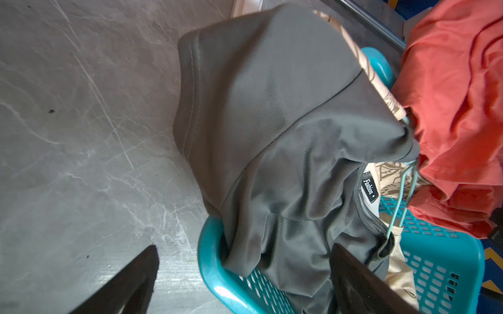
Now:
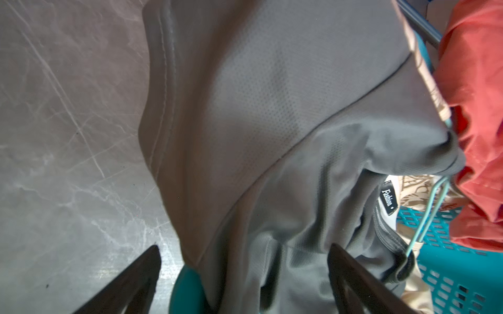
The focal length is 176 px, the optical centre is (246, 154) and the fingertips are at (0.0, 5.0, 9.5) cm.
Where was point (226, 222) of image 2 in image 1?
[238, 183]
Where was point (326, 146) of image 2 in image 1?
[306, 135]
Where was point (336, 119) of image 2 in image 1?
[311, 115]
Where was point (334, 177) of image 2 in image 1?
[314, 159]
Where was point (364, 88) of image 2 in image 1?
[329, 93]
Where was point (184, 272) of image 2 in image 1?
[209, 221]
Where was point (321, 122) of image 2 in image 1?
[301, 117]
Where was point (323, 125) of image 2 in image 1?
[302, 119]
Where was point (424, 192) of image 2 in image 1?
[400, 182]
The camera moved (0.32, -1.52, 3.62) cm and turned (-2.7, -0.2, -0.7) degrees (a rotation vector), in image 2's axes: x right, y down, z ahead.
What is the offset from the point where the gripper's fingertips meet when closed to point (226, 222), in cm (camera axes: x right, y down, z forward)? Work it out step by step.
In image 1: (238, 183)
Lens distortion: small
With the camera's turn undone = (238, 183) rotated by (2.7, 0.2, 0.7) degrees = (238, 174)
Disparity in y = 174 - 222 = -48 px
Pixels from centre = 174 - 154 = 20 px
Depth = (focal length · move down - pixels from centre · move ahead) / disparity = (176 · (-1.52) - 20 · 3.62) / (-48) = (-267.52 - 72.4) / (-48) = -339.92 / (-48) = 7.1 cm
Right of the camera = (x - centre x) · depth / focal length = (226 - 246) · 7.1 / 176 = -0.8 cm
Down from the camera = (y - centre y) · depth / focal length = (222 - 154) · 7.1 / 176 = 2.7 cm
From the fingertips = (right, down, depth) - fingertips = (-0.8, 2.7, 7.1) - (0.0, 5.0, 9.5) = (-0.8, -2.3, -2.4) cm
If I closed now, would that point be between the fingertips? no
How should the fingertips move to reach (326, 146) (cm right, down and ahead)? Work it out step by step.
In image 1: (306, 135)
Lens distortion: small
With the camera's turn undone = (306, 135) rotated by (2.7, 0.2, 0.7) degrees = (307, 127)
Disparity in x = 307 - 326 = -19 px
Pixels from centre = 307 - 246 = 61 px
Depth = (focal length · move right - pixels from centre · move ahead) / disparity = (176 · 0.32 - 61 · 3.62) / (-19) = (56.32 - 220.82) / (-19) = -164.5 / (-19) = 8.7 cm
Right of the camera = (x - centre x) · depth / focal length = (326 - 246) · 8.7 / 176 = 4.0 cm
Down from the camera = (y - centre y) · depth / focal length = (146 - 154) · 8.7 / 176 = -0.4 cm
From the fingertips = (right, down, depth) - fingertips = (4.0, -0.4, 8.7) - (0.0, 5.0, 9.5) = (4.0, -5.4, -0.8) cm
If I closed now, would that point be between the fingertips? no
